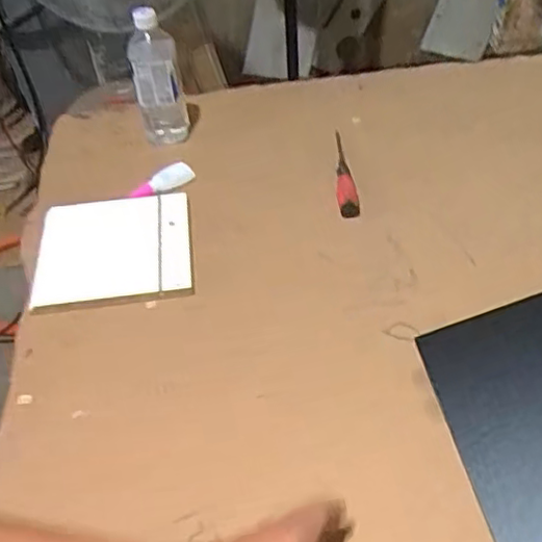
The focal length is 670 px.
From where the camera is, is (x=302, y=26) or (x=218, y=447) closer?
(x=218, y=447)

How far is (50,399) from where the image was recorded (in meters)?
0.716

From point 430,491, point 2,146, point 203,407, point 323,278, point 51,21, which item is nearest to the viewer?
point 430,491

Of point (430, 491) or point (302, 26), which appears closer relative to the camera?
point (430, 491)

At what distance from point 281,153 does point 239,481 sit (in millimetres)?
531

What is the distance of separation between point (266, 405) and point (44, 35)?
1.767 m

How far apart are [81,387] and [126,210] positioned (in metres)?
0.305

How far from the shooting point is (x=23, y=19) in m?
2.058

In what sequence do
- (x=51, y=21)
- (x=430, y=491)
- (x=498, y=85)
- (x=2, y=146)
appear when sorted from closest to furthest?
(x=430, y=491) → (x=498, y=85) → (x=51, y=21) → (x=2, y=146)

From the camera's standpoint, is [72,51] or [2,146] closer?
[72,51]

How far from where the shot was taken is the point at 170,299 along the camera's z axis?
81.4 centimetres

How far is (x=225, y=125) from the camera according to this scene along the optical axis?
1076 mm

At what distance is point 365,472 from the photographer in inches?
25.95

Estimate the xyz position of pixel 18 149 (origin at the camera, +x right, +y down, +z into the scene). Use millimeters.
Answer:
(-948, -456, 2523)

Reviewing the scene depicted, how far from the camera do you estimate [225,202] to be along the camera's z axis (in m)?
0.965

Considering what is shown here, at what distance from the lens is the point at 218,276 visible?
85.1 centimetres

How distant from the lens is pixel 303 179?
98.5cm

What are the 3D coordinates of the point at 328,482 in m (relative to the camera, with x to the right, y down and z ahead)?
(0.056, 0.208, 0.658)

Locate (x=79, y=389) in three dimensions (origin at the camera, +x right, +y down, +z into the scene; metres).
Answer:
(-0.208, 0.129, 0.730)

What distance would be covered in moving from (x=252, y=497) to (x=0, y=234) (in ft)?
6.663

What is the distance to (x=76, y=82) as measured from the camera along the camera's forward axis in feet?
7.176

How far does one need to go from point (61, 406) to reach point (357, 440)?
0.313 metres

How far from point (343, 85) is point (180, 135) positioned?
282 mm
